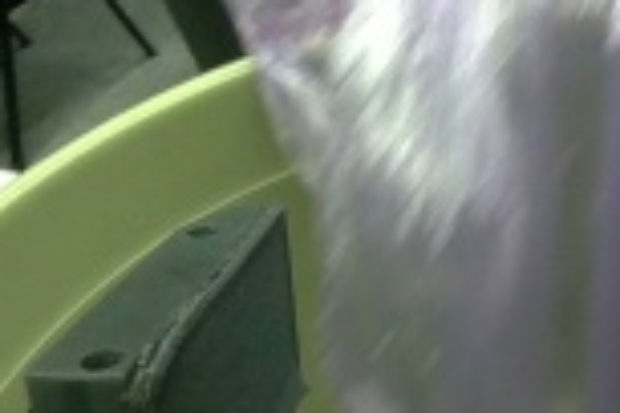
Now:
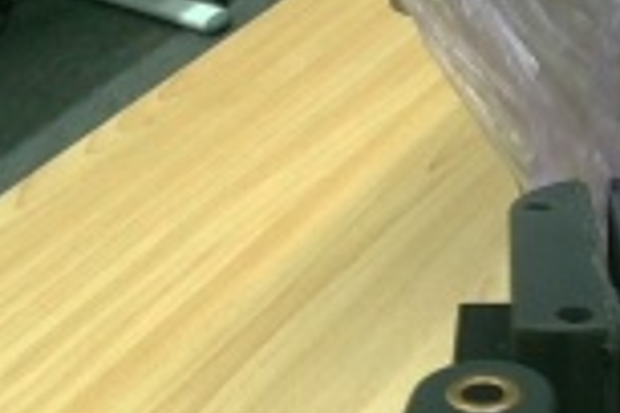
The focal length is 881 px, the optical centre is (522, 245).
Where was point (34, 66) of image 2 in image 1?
out of view
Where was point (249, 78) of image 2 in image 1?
out of view
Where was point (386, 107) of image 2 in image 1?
out of view
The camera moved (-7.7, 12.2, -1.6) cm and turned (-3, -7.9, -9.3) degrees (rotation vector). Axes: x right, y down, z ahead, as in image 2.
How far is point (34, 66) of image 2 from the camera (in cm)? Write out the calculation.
Same point in image 1: out of view, so can't triangulate
Depth ≈ 182.8 cm
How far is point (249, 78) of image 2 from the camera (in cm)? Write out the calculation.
Same point in image 1: out of view, so can't triangulate
Depth ≈ 45.9 cm
